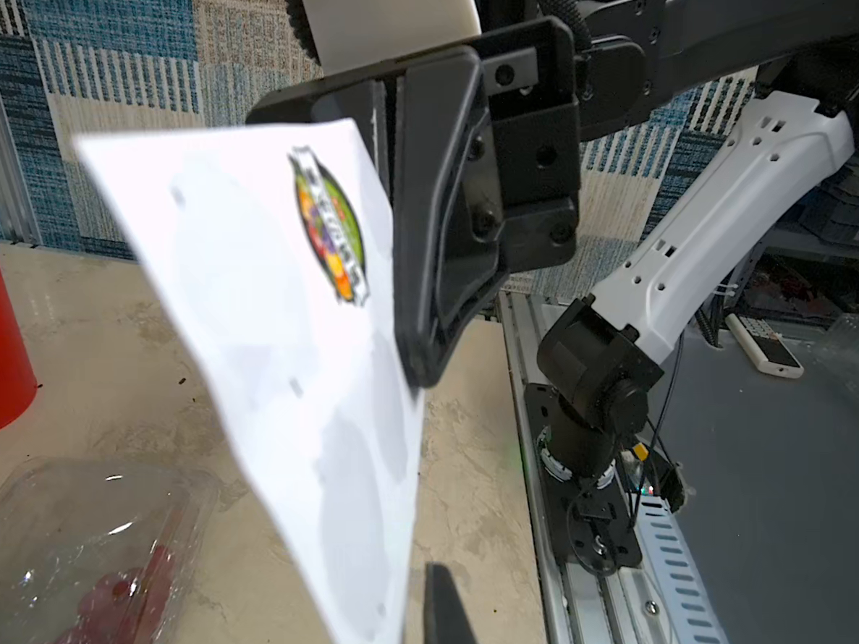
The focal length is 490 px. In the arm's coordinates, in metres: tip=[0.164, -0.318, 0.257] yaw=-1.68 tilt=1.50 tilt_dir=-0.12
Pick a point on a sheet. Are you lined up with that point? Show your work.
Sheet: pixel (269, 316)
Where the gripper would land if lowered vertically: (415, 590)
Offset right in the image ≈ -0.022 m
Offset up in the image ≈ -0.011 m (measured in the arm's xy plane; from this camera angle, the point appears above the landing spot)
Image right, in the arm's axes = (cos(yaw), sin(yaw)) = (cos(-1.68), sin(-1.68)) = (-0.109, -0.994)
Image up, in the arm's axes = (-sin(yaw), cos(yaw)) = (0.994, -0.109)
Move = offset right × image right + offset up × image up = -0.022 × (-0.109, -0.994) + (-0.011) × (0.994, -0.109) = (-0.009, 0.023) m
Goal = tip + move = (0.164, -0.318) + (-0.009, 0.023) = (0.155, -0.295) m
Distance to move = √((-0.009)² + 0.023²) = 0.025 m
Lined up (within 0.02 m)? 0.025 ≥ 0.02, so no
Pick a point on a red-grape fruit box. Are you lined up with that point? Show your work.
Red-grape fruit box: pixel (45, 617)
Where the gripper would land if lowered vertically: (415, 590)
Offset right in the image ≈ -0.216 m
Offset up in the image ≈ 0.118 m (measured in the arm's xy plane; from this camera angle, the point appears below the landing spot)
Image right, in the arm's axes = (cos(yaw), sin(yaw)) = (cos(-1.68), sin(-1.68)) = (-0.109, -0.994)
Image up, in the arm's axes = (-sin(yaw), cos(yaw)) = (0.994, -0.109)
Move = offset right × image right + offset up × image up = -0.216 × (-0.109, -0.994) + 0.118 × (0.994, -0.109) = (0.141, 0.202) m
Goal = tip + move = (0.164, -0.318) + (0.141, 0.202) = (0.305, -0.116) m
Distance to move = √(0.141² + 0.202²) = 0.246 m
Lined up (within 0.02 m)? 0.246 ≥ 0.02, so no
